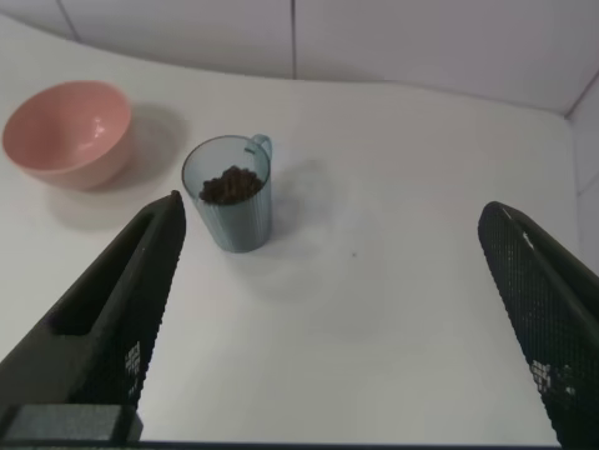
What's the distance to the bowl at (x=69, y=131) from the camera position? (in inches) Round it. 21 inches from the camera.
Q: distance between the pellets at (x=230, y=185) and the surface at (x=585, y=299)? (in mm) Roughly 365 millimeters.
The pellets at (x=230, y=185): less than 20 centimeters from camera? no
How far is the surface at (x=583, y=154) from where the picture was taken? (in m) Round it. Looks like 0.50 meters.
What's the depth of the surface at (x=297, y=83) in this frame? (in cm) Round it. Close to 61 centimeters.
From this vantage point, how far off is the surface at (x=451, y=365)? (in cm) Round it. Roughly 39 centimeters.
